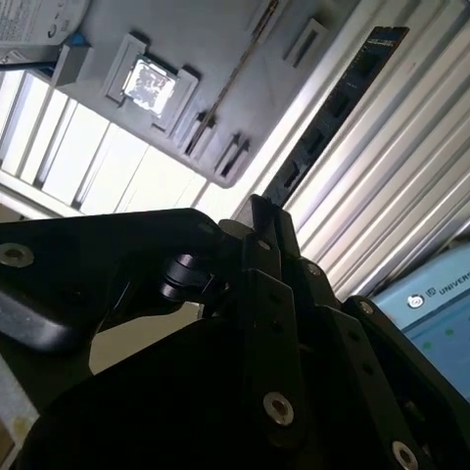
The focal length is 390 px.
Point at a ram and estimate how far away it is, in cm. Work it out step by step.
Location: (331, 117)
Endpoints: (271, 198), (393, 27)
Apparent span = √((393 − 271)² + (198 − 27)²) = 210 px
Real span ≈ 7.7 cm
Depth = focal length × real span ÷ apparent span = 390 × 7.7 ÷ 210 = 14.3 cm
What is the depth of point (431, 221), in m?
0.388
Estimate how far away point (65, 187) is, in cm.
37.5
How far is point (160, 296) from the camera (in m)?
0.103
